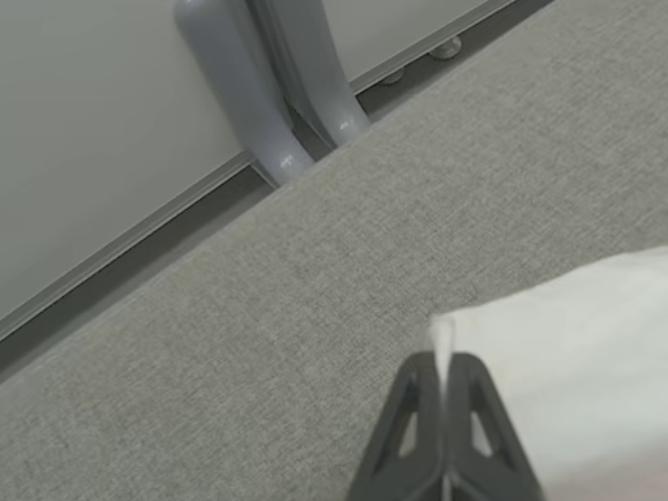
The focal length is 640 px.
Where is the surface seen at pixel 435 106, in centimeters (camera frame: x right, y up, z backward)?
(3.9, 5.5, -24.9)

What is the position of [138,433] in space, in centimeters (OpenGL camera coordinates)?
(-5.7, -5.5, -19.8)

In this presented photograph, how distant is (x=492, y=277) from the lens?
198 millimetres

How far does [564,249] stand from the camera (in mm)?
197

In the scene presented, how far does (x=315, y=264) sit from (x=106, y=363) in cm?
7.3

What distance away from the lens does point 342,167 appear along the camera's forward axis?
242mm

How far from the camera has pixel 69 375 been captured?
0.22 meters

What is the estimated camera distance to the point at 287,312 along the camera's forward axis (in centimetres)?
21.0

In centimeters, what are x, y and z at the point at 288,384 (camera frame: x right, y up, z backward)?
(-1.3, -4.0, -19.5)

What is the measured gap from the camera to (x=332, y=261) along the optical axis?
217 mm

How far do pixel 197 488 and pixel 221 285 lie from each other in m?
0.07

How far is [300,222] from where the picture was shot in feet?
0.76

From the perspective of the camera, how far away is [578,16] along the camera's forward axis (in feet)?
0.86

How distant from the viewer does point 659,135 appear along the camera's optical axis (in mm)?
215

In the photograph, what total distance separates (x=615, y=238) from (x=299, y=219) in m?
0.11
